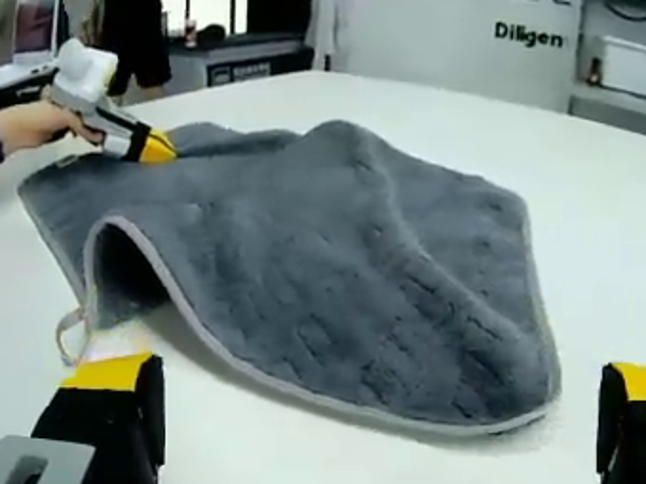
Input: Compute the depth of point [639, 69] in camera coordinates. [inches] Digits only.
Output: 56.4
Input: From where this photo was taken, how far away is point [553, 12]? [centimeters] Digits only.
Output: 185.8
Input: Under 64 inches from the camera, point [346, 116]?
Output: Yes.
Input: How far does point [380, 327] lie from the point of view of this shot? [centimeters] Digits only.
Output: 21.6
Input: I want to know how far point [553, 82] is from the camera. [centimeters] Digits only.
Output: 206.3
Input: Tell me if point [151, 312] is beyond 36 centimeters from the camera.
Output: No.
